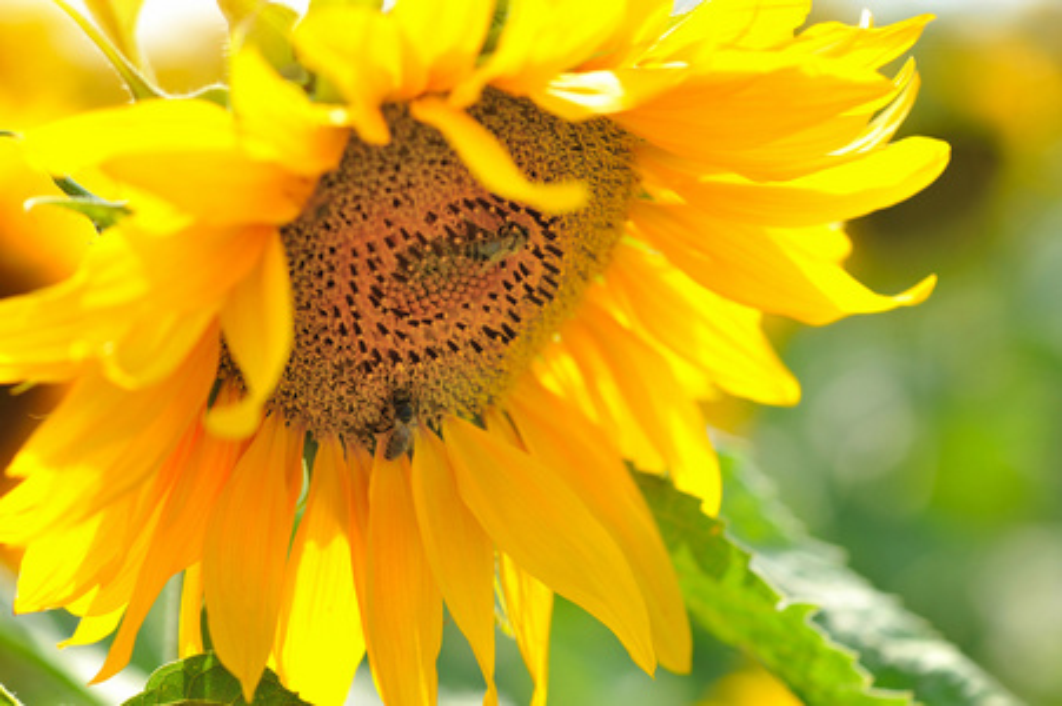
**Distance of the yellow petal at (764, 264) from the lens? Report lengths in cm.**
44.4 centimetres.

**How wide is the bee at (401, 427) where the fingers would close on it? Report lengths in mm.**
5 millimetres.

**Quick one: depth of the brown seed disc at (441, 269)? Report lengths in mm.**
432 millimetres.

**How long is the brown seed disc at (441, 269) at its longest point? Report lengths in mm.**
88 millimetres.

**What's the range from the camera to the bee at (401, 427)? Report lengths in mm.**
450 millimetres.

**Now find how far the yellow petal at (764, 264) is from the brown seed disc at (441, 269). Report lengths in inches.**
2.6 inches.

